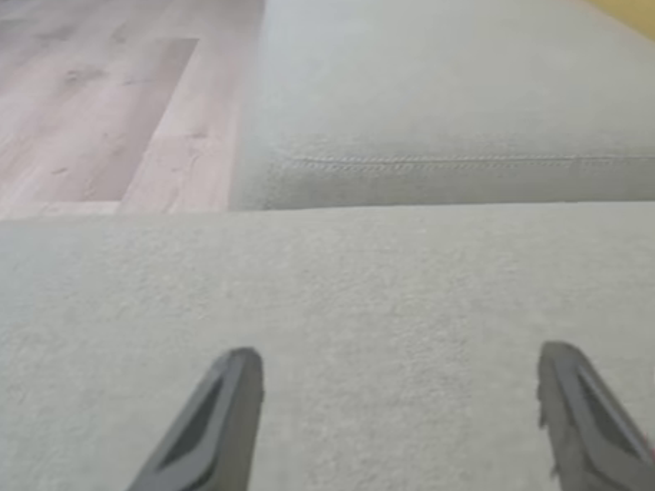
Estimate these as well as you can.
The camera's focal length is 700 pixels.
<question>Along the viewing direction, how far away is the point at <23, 95>?</question>
<answer>74.4 inches</answer>
<question>If you stretched a string from the point at <23, 95> straight to the point at <58, 464>, how long would it be?</question>
<answer>71.8 inches</answer>
<question>need distance the point at <574, 143> to the point at <146, 10></question>
<answer>96.7 inches</answer>
<question>the camera and the point at <58, 464> less than 7 inches apart? Answer yes or no.</question>
<answer>No</answer>
<question>Depth estimate for the point at <642, 89>, please.</question>
<answer>28.0 inches</answer>
<question>What's the as-the-crow-flies distance from the point at <642, 89> to the point at <500, 199>?</question>
<answer>8.9 inches</answer>
<question>Let me know the depth of the point at <70, 344>.</question>
<answer>12.8 inches</answer>
<question>i need the depth for the point at <500, 199></question>
<answer>24.6 inches</answer>
